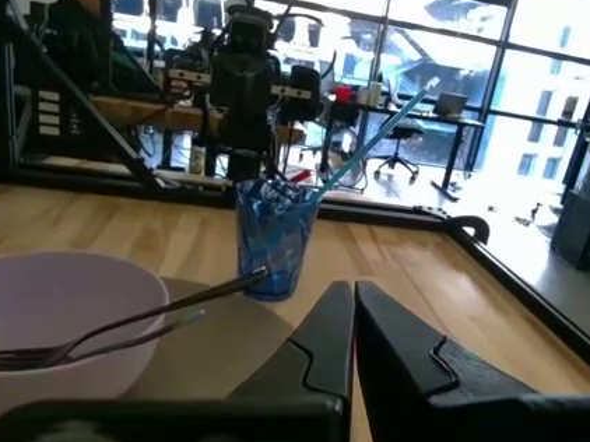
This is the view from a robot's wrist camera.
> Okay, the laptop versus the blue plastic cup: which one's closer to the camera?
blue plastic cup
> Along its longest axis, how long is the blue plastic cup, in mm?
129
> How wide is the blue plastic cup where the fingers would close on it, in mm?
71
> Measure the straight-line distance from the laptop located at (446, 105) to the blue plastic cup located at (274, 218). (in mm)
4161
